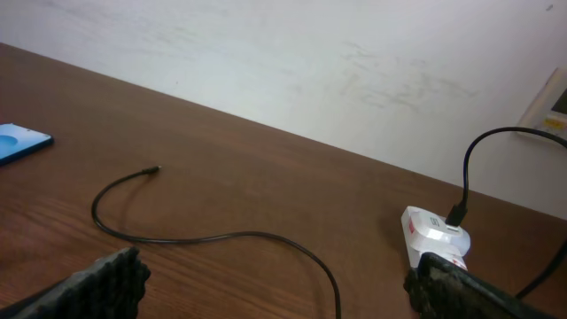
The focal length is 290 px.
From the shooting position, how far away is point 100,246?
0.280m

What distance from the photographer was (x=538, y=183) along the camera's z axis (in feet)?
1.913

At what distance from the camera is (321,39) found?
54.4 centimetres

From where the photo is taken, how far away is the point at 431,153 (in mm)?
600

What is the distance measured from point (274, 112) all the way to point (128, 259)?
1.840 ft

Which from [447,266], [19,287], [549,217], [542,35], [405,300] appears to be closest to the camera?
[447,266]

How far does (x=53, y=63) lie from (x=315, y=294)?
0.758 meters

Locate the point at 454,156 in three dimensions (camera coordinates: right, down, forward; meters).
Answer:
(0.359, -0.005, 0.592)

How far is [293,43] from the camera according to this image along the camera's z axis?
22.00 inches

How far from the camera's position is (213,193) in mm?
395

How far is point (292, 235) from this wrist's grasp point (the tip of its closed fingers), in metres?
0.274

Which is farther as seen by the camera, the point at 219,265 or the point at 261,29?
the point at 261,29

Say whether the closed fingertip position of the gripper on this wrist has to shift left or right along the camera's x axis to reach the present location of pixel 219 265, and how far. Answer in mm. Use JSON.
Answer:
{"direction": "left", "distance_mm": 63}

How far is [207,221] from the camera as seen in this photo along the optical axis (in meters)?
0.345

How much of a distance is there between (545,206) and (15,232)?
0.877m

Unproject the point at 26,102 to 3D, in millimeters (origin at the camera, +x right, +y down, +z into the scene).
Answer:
(-431, -95, 482)

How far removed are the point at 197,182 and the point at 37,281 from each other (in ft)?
0.657

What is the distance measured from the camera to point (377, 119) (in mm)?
590

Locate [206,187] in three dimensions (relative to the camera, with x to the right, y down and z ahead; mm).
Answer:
(-104, 40, 404)

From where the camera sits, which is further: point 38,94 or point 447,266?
point 38,94

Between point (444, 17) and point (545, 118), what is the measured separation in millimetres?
259

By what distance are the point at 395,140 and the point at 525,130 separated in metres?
0.221

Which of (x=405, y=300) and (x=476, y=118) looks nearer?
(x=405, y=300)

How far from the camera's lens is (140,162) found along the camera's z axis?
416 mm

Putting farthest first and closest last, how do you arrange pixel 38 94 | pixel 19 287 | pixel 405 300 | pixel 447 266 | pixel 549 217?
pixel 549 217
pixel 38 94
pixel 405 300
pixel 19 287
pixel 447 266

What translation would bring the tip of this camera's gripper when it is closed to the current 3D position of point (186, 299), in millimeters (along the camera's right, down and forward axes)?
(-84, 91, 160)

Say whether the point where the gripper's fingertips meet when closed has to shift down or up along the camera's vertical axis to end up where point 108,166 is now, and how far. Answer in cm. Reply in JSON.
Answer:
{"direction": "up", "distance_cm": 2.5}
